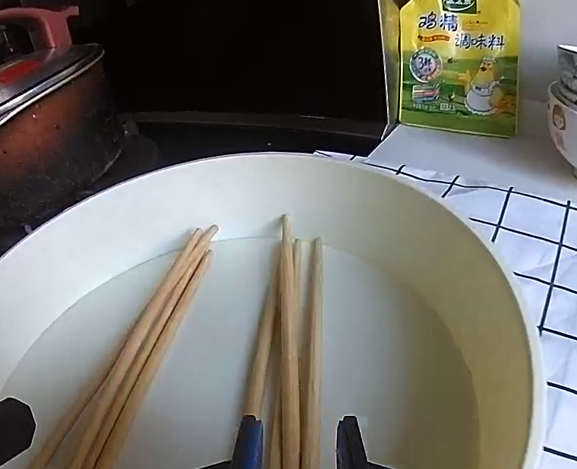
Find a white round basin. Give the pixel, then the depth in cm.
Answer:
(520, 340), 14.6 cm

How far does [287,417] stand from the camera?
0.187 metres

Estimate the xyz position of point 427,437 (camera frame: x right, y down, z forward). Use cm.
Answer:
(5.9, 8.3, 17.5)

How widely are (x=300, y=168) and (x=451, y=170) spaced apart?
188 mm

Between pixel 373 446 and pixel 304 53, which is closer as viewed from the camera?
pixel 373 446

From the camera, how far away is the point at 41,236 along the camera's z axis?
26.3cm

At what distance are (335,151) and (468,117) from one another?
0.142m

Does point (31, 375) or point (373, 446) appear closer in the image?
point (373, 446)

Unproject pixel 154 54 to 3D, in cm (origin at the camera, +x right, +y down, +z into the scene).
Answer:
(-17.4, -24.4, 57.1)

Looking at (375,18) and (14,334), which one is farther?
(375,18)

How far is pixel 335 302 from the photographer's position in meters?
0.249

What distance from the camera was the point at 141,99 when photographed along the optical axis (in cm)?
63.6

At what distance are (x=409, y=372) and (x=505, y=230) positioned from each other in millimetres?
155

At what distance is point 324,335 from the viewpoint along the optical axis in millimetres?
231

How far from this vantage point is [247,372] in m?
0.219

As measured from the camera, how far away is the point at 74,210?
0.273 meters

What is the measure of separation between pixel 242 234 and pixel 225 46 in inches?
11.98

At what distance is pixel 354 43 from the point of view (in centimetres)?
43.2
